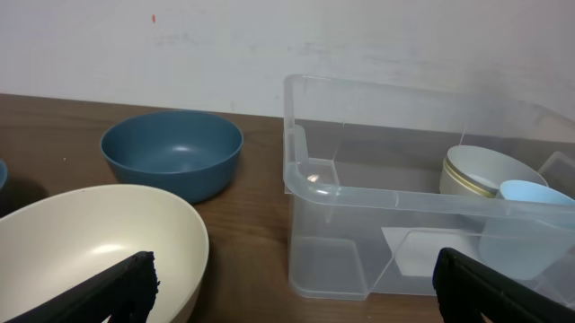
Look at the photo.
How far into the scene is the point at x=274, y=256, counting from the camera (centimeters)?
30.0 cm.
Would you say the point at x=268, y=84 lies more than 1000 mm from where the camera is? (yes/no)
No.
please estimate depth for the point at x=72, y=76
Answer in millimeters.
543 mm.
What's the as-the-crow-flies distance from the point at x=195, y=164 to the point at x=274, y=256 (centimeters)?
19.2 cm.
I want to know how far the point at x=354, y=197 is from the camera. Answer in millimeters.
185 mm.
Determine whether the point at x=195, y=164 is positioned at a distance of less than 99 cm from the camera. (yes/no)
Yes.
